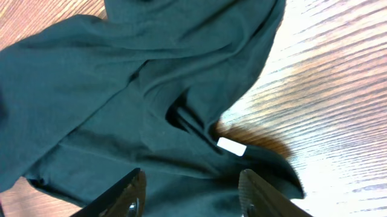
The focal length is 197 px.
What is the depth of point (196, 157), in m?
0.240
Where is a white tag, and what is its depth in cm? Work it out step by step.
Position in the image: (230, 146)
Opposite edges: (218, 141), (244, 152)
Apparent span = √((244 - 218)² + (152 - 141)²) = 28 px
Physical span ≈ 3.0 cm
Depth = focal length · physical span / apparent span = 197 · 3.0 / 28 = 21.1 cm
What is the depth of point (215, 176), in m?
0.237
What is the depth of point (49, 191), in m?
0.368
